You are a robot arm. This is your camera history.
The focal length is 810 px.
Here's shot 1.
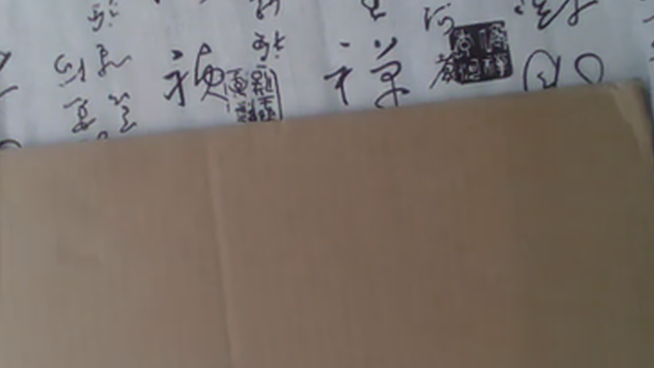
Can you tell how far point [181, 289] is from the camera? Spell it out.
Forty-one centimetres
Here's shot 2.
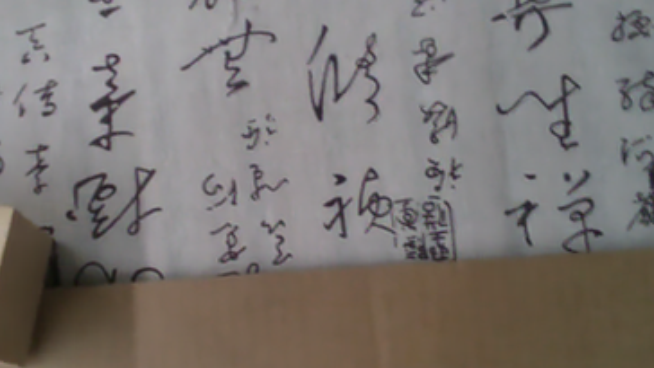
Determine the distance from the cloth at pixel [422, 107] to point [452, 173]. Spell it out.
Three centimetres
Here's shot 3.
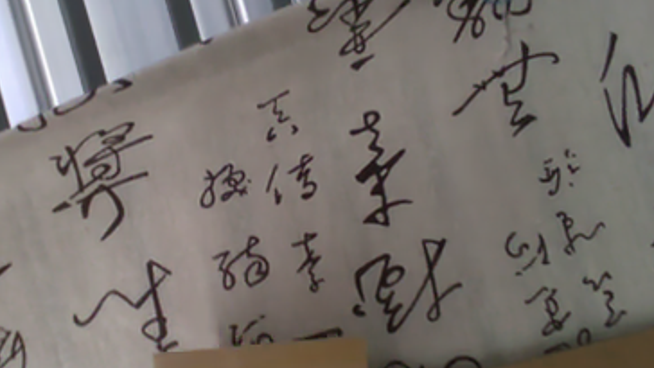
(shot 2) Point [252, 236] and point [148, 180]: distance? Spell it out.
Six centimetres
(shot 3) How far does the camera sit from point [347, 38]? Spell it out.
Thirty-one centimetres
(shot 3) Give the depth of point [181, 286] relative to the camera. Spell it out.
Thirty-one centimetres
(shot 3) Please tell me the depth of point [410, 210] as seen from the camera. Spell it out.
Thirty-two centimetres
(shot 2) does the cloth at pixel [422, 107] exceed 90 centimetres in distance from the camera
No
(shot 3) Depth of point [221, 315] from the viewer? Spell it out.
Thirty-one centimetres
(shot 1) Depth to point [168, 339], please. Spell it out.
Forty-one centimetres
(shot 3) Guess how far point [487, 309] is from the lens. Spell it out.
Thirty-two centimetres
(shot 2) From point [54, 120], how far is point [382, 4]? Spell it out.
Sixteen centimetres
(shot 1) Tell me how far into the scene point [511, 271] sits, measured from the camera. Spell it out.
Forty-two centimetres
